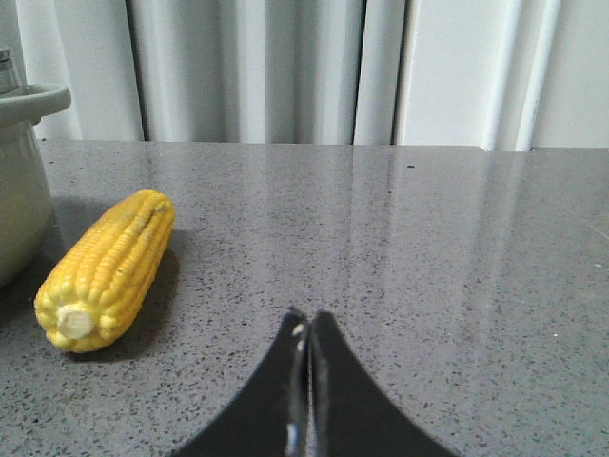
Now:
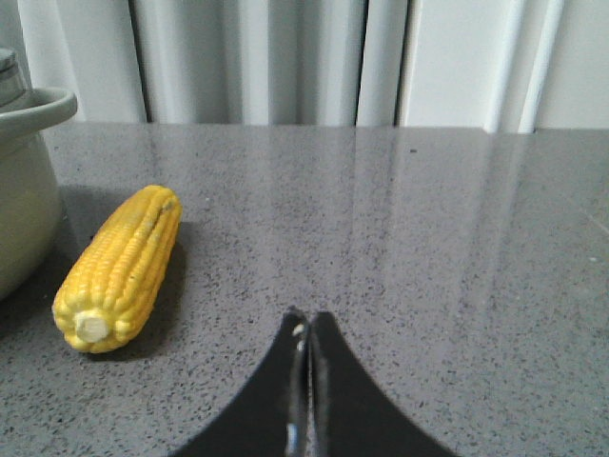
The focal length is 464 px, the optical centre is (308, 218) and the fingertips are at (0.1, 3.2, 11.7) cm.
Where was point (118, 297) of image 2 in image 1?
[104, 289]
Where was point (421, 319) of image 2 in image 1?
[422, 321]
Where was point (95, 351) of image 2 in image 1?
[78, 351]
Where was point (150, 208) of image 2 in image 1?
[143, 209]
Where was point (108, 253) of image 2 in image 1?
[96, 248]
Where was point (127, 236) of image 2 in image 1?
[117, 233]
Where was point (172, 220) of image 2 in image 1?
[165, 222]
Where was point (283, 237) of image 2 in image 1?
[279, 244]
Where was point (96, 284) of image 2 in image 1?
[82, 276]
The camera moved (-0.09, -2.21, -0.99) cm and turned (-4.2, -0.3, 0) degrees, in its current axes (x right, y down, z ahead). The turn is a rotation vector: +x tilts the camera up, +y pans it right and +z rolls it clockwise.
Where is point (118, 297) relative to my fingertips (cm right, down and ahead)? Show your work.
Same point in image 1: (104, 289)
Lens distortion: small
Without the rotation = (104, 289) rotated by (4.2, 0.3, 0) degrees = (109, 254)
Disparity in y = 254 − 297 = -43 px
Pixels from centre = 254 − 218 = 36 px
Depth = (focal length × move down − pixels from centre × move ahead) ÷ disparity = (464 × (-2.21) − 36 × (-0.99)) ÷ (-43) = (-1025.44 − (-35.64)) ÷ (-43) = -989.8 ÷ (-43) = 23.0 cm
Right of the camera = (x − centre x) × depth ÷ focal length = (118 − 308) × 23.0 ÷ 464 = -9.4 cm
Down from the camera = (y − centre y) × depth ÷ focal length = (297 − 218) × 23.0 ÷ 464 = 3.9 cm
Offset = (right, down, depth) − fingertips = (-9.4, 3.9, 23.0) − (0.1, 3.2, 11.7) = (-9.5, 0.7, 11.3) cm
Between the fingers? no
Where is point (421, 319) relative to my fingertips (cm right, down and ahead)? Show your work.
Same point in image 1: (422, 321)
Lens distortion: small
Without the rotation = (422, 321) rotated by (4.2, 0.3, 0) degrees = (423, 286)
Disparity in y = 286 − 319 = -33 px
Pixels from centre = 286 − 218 = 68 px
Depth = (focal length × move down − pixels from centre × move ahead) ÷ disparity = (464 × (-2.21) − 68 × (-0.99)) ÷ (-33) = (-1025.44 − (-67.32)) ÷ (-33) = -958.12 ÷ (-33) = 29.0 cm
Right of the camera = (x − centre x) × depth ÷ focal length = (421 − 308) × 29.0 ÷ 464 = 7.1 cm
Down from the camera = (y − centre y) × depth ÷ focal length = (319 − 218) × 29.0 ÷ 464 = 6.3 cm
Offset = (right, down, depth) − fingertips = (7.1, 6.3, 29.0) − (0.1, 3.2, 11.7) = (7.0, 3.1, 17.3) cm
Between the fingers? no
